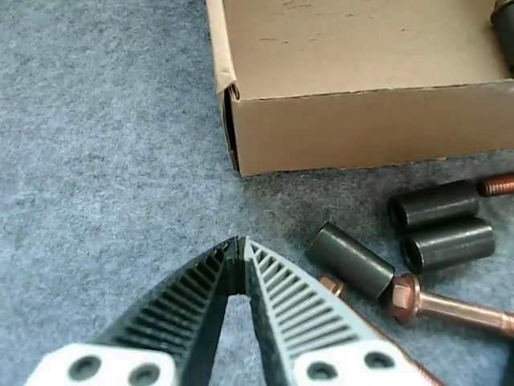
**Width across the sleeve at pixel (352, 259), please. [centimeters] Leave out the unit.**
1.7

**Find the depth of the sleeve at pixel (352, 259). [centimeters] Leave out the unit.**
14.7

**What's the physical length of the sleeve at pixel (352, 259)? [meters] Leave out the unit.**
0.033

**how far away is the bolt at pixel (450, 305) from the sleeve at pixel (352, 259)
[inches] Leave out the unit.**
1.6

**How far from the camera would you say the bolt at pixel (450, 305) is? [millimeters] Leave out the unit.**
143

